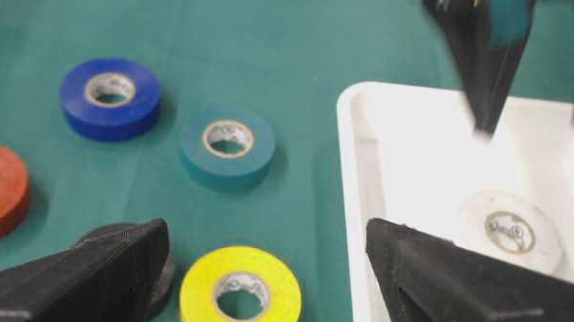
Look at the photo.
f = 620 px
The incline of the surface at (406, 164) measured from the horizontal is 0 deg.
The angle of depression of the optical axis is 47 deg.
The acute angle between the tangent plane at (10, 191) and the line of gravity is 89 deg.
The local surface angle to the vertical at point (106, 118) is 88 deg.
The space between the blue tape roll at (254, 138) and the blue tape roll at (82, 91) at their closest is 2.6 cm.
